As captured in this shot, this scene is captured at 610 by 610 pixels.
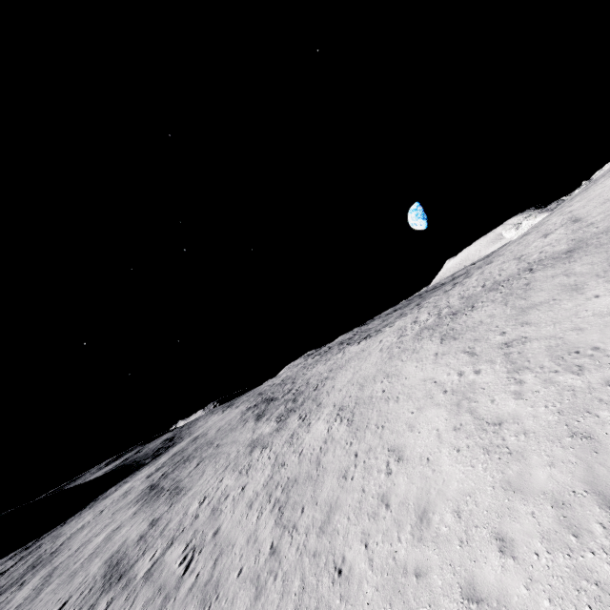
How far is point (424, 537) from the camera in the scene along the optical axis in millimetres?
7246

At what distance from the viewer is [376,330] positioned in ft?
172

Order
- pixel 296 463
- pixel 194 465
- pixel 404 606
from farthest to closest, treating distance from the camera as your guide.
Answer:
pixel 194 465 → pixel 296 463 → pixel 404 606

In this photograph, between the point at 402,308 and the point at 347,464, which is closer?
the point at 347,464

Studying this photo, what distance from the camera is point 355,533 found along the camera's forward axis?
29.7 ft

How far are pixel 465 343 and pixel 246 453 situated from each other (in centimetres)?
2002

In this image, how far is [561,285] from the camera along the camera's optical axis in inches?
470

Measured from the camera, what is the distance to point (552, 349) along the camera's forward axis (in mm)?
9203

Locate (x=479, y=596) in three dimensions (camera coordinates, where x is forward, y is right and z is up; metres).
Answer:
(5.43, 3.12, -5.19)

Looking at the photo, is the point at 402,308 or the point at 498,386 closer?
the point at 498,386

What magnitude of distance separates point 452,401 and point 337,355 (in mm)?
38241

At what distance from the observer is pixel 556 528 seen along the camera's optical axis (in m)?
5.36

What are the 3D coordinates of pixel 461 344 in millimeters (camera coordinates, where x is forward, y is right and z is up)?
(14695, 7554, -1906)

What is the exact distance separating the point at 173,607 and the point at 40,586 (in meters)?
23.7

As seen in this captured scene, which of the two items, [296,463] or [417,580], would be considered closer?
[417,580]

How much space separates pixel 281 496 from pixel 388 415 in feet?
21.2

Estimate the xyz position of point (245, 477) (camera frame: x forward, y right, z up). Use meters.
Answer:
(20.55, -4.01, -11.59)

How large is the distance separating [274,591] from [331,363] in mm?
35125

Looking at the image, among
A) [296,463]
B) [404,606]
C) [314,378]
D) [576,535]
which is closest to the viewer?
[576,535]

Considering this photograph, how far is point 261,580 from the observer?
34.0ft

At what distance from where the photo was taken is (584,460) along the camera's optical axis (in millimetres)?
5902

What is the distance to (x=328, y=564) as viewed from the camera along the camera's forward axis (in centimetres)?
883

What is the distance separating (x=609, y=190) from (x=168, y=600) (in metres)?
30.1
